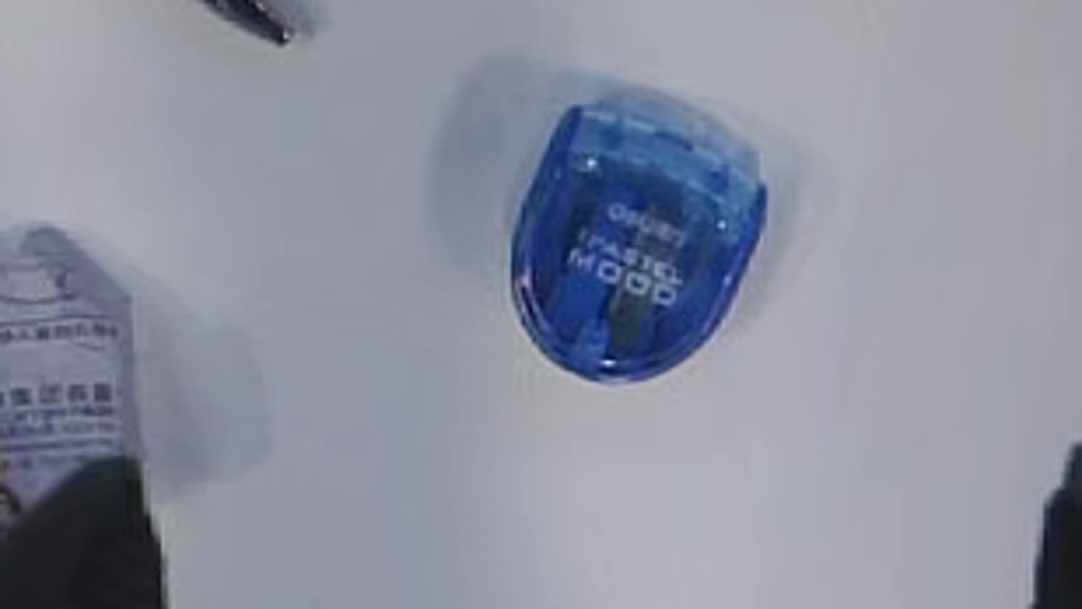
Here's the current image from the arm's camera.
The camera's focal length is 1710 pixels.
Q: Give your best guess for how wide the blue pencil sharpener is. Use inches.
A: The blue pencil sharpener: about 1.5 inches.
